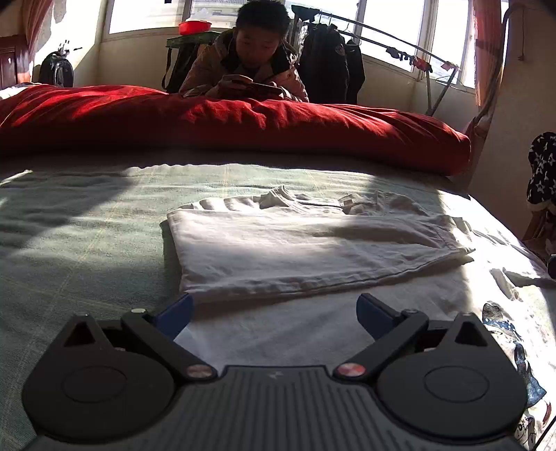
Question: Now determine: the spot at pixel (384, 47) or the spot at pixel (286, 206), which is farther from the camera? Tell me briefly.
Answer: The spot at pixel (384, 47) is farther.

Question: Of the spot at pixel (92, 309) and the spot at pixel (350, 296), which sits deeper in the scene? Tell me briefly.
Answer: The spot at pixel (350, 296) is farther.

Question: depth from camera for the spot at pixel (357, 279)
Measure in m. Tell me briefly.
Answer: 0.246m.

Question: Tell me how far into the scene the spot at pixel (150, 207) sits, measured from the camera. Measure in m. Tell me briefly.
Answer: The camera is 0.319m from the spot at pixel (150, 207).

